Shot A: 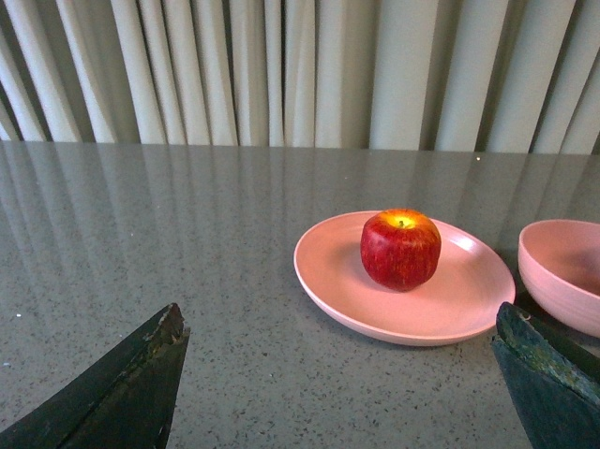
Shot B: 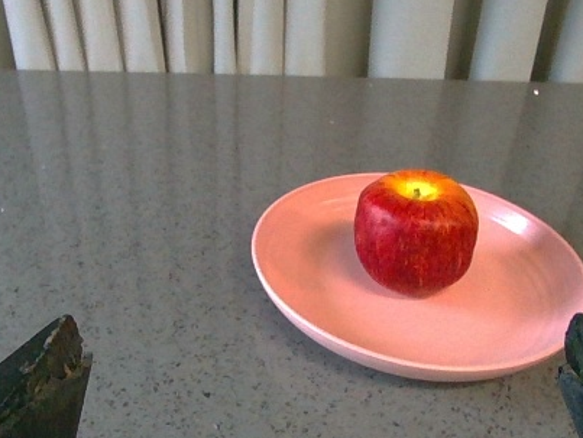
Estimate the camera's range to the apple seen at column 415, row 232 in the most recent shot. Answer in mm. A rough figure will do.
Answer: 315 millimeters
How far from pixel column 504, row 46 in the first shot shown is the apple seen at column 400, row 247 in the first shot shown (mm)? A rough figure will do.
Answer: 556 millimeters
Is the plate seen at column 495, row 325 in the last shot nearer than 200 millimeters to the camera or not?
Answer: no
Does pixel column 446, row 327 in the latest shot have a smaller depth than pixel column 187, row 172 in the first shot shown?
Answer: yes
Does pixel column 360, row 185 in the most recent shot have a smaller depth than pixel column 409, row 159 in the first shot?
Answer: yes
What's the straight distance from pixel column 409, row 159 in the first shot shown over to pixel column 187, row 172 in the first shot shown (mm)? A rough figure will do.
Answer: 393 millimeters
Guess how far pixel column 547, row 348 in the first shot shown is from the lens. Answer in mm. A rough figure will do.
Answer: 79 millimeters
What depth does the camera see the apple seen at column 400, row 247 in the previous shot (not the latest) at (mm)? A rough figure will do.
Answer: 309 millimeters
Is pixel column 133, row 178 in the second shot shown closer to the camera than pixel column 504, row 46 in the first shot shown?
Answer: yes
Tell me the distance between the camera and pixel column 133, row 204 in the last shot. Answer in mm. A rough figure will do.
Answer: 439 millimeters
